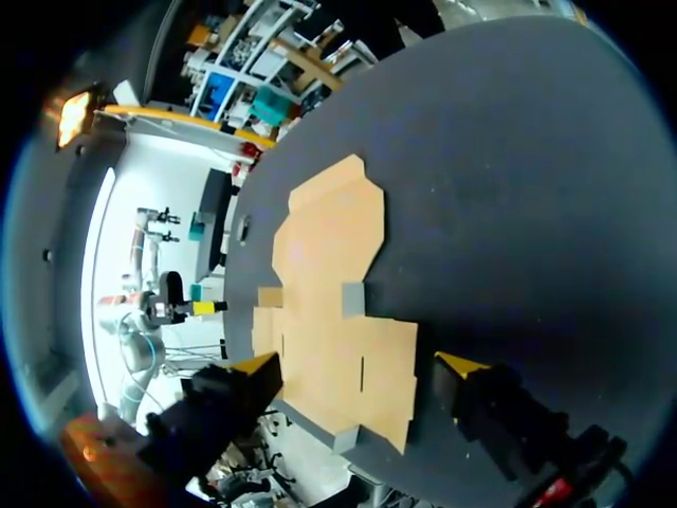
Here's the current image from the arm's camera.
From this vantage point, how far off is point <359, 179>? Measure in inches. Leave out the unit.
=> 11.0
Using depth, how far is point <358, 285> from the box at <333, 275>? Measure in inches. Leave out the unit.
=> 2.4
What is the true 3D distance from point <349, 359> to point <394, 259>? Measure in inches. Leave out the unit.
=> 5.1
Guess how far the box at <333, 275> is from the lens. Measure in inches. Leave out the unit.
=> 11.5
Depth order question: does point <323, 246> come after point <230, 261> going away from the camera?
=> no
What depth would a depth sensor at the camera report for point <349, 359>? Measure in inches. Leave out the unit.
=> 10.0
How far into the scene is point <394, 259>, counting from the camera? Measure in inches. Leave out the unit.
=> 9.0
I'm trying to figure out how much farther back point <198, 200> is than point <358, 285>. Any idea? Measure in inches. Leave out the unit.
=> 90.3
